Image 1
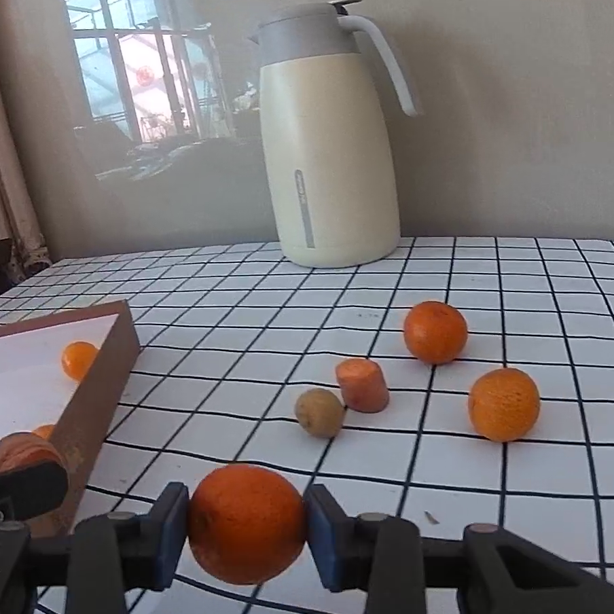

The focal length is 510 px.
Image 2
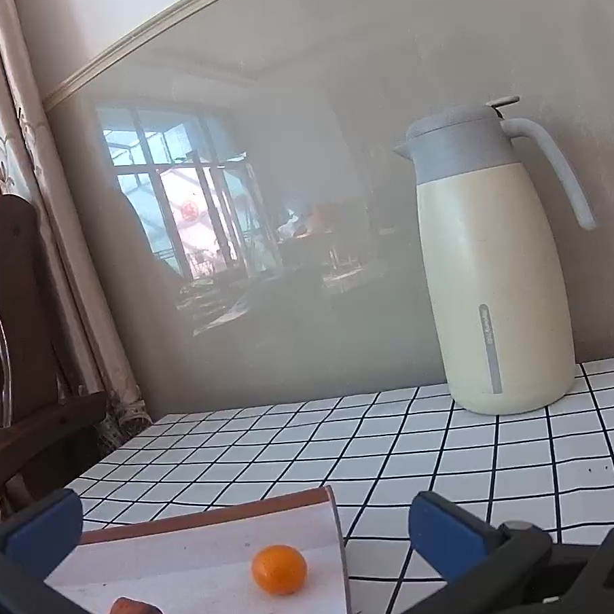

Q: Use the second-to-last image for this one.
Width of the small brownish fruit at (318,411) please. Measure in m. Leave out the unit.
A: 0.028
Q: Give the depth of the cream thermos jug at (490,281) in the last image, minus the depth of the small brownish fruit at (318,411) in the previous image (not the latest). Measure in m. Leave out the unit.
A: 0.118
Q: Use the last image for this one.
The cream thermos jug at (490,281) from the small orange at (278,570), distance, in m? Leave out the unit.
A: 0.285
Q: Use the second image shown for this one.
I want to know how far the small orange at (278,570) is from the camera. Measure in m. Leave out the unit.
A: 0.280
